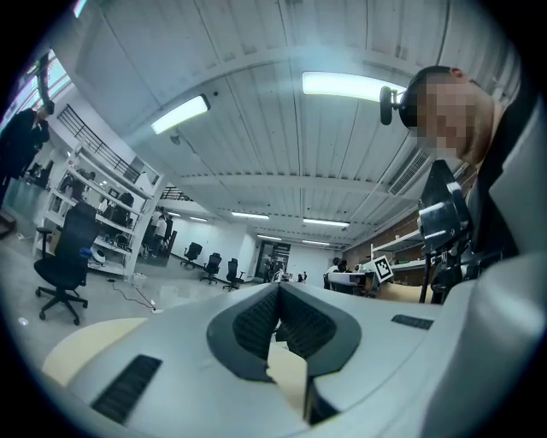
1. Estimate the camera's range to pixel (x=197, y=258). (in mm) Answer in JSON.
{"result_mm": 4622}
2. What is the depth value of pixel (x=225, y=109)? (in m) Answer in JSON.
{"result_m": 1.342}
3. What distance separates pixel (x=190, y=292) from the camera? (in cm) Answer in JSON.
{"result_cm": 291.3}
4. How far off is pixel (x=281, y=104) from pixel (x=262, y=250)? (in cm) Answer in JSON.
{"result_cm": 476.5}
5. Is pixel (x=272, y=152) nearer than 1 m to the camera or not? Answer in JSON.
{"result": false}
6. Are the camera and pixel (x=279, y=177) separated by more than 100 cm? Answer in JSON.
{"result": true}
